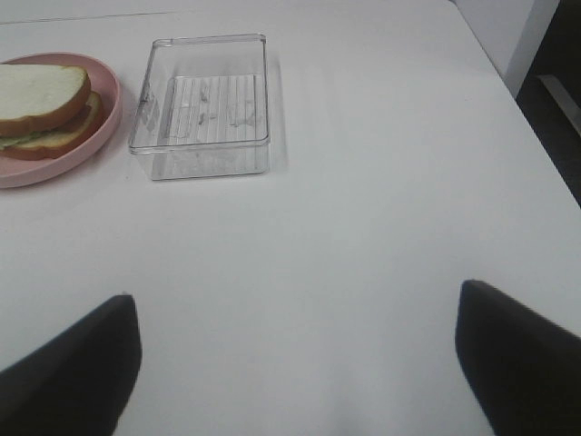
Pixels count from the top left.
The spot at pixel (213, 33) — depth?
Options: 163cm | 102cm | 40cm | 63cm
63cm
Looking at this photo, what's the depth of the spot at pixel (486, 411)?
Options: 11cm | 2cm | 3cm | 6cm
11cm
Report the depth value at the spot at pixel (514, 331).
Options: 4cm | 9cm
9cm
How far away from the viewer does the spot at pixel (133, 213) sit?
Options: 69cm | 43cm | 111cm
43cm
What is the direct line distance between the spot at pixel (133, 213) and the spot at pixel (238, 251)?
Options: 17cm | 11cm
11cm
